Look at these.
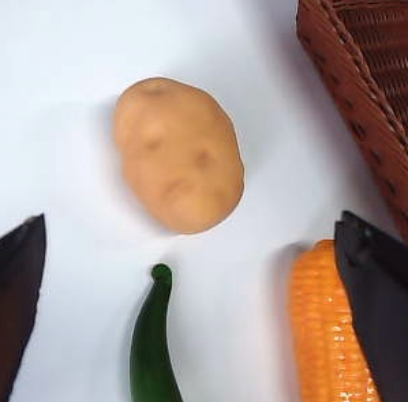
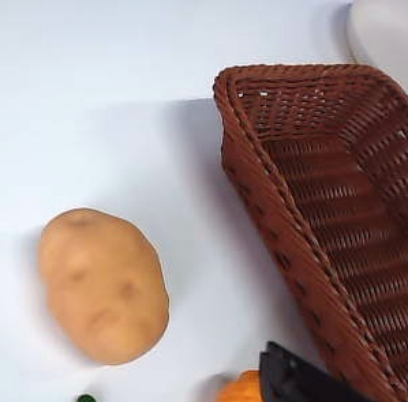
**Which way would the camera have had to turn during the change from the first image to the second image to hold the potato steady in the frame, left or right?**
left

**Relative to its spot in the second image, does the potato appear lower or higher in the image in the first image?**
higher

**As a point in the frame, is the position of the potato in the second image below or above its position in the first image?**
below

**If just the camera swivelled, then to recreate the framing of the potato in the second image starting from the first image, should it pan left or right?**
right

